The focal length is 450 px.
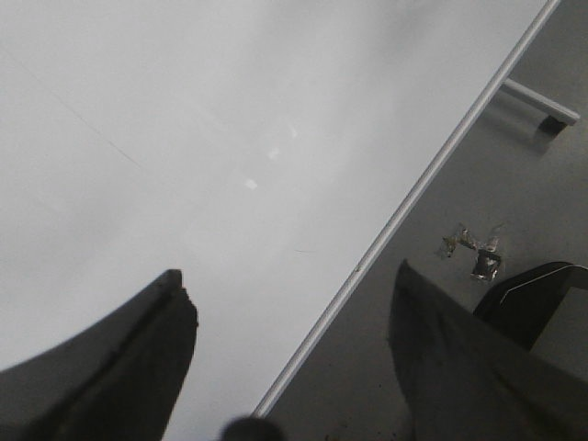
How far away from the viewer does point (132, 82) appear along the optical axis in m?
0.259

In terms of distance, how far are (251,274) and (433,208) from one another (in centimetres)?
88.8

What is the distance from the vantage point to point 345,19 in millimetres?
336

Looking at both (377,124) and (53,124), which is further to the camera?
(377,124)

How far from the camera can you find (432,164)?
46.1 cm

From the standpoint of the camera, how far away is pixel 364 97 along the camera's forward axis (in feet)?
1.223

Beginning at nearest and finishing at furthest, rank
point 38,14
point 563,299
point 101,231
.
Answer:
point 38,14 < point 101,231 < point 563,299

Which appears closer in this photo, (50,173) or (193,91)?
(50,173)

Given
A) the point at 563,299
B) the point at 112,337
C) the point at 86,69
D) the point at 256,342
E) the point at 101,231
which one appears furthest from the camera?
the point at 563,299

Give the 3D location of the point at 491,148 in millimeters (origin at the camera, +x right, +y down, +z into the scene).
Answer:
(513, -134, 1180)

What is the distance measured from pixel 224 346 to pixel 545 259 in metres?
0.982

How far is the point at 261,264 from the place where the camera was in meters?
0.361

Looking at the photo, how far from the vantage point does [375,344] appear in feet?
3.611

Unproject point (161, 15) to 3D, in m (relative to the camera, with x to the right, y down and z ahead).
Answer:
(-0.076, -0.105, 0.258)

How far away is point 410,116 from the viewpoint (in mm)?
416

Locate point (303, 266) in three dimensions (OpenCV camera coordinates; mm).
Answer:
(8, 59, 394)

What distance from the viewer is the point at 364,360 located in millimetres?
1095

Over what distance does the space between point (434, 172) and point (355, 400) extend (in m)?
0.798

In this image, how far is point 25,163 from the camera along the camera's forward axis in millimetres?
240

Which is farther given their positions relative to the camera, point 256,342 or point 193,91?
point 256,342

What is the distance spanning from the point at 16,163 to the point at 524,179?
116.7cm

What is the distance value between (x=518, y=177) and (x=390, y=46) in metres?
0.924

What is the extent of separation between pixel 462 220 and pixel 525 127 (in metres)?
0.305
